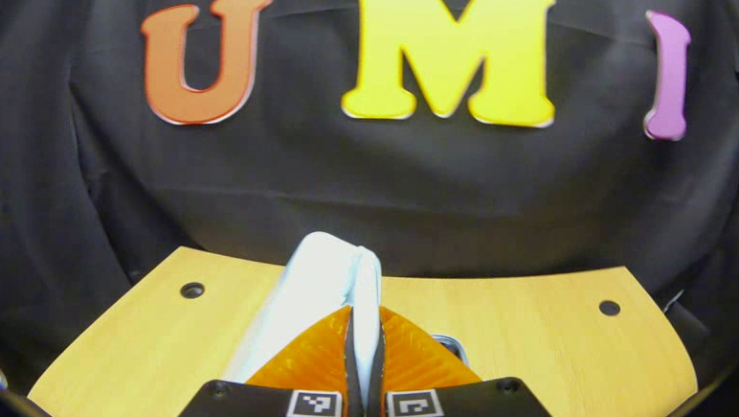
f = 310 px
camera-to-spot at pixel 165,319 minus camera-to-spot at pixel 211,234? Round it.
about -8 inches

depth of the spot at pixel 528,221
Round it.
about 20 inches

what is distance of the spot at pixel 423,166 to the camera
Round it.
about 19 inches

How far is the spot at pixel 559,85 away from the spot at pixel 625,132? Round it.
about 7 inches

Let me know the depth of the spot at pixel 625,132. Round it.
about 15 inches

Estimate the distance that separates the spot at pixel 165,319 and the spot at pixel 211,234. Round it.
about 10 inches

